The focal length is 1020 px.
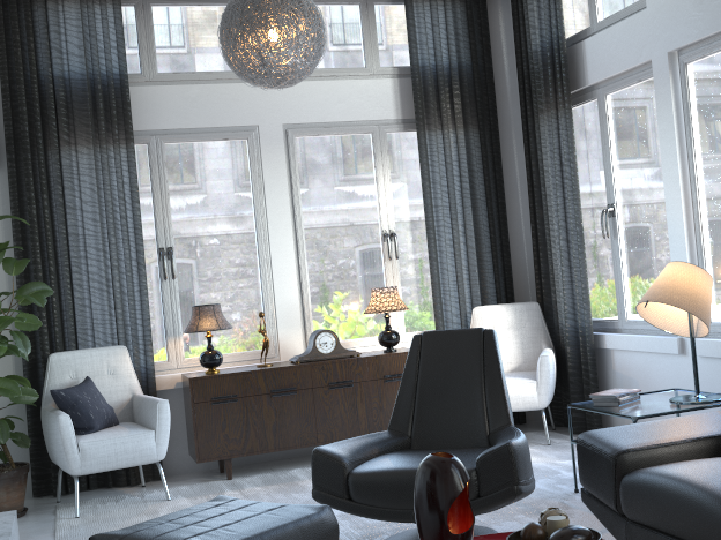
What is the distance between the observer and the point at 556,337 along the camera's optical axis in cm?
647

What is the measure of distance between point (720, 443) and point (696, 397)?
0.76m

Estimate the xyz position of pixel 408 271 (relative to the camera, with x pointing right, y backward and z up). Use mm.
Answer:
(315, -6696, -11)

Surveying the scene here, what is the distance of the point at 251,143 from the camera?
6.40 meters

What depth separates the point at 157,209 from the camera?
6238 mm

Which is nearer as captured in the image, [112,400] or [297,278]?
[112,400]

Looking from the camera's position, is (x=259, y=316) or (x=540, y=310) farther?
(x=540, y=310)

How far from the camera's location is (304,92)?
21.4ft

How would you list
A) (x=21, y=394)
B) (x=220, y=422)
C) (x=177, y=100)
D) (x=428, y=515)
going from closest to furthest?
(x=428, y=515)
(x=21, y=394)
(x=220, y=422)
(x=177, y=100)

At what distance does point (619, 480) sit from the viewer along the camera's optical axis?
3.49 m

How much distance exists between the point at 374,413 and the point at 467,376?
72.6 inches

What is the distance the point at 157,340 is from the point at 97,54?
1.73 m

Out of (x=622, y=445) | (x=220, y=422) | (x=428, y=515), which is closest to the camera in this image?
(x=428, y=515)

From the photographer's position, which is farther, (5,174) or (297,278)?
(297,278)

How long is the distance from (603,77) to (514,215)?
4.40 ft

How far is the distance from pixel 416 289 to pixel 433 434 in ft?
8.16

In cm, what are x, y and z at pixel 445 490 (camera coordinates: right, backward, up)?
(21, -255, -55)

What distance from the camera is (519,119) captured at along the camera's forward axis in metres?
6.92

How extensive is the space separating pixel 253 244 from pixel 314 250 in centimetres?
39

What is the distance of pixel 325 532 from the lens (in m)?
3.21

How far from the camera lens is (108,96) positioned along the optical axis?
6.09 m

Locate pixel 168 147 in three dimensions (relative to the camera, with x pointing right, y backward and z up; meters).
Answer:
(-1.17, -6.29, 0.75)

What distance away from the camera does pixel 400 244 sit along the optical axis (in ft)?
21.9
